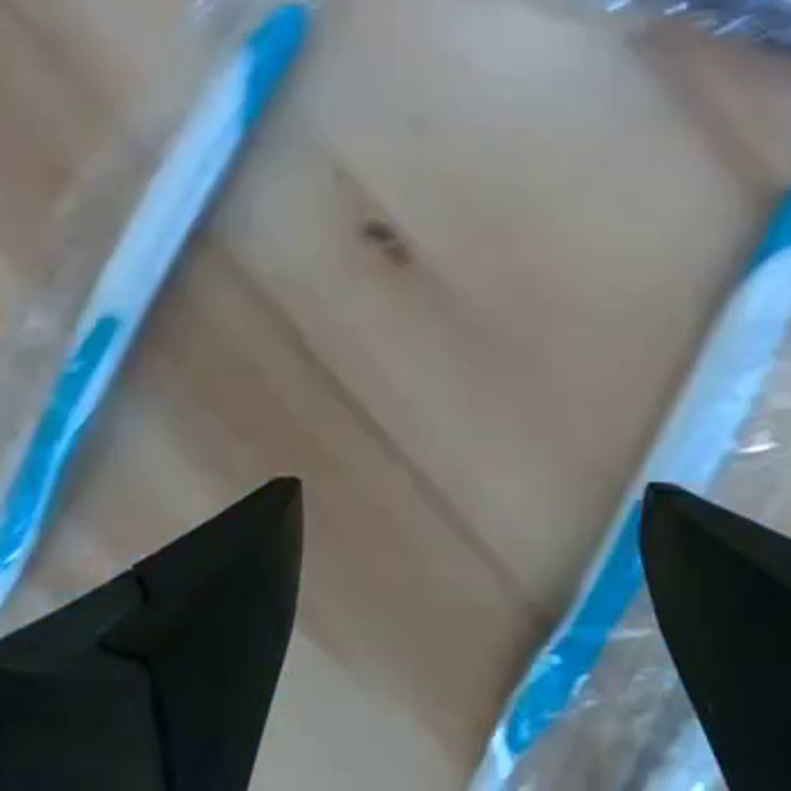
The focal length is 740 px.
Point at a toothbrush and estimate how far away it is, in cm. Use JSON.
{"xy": [239, 87], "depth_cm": 12.5}
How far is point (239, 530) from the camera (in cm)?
8.6
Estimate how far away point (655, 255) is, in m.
0.130
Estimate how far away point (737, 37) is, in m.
0.121
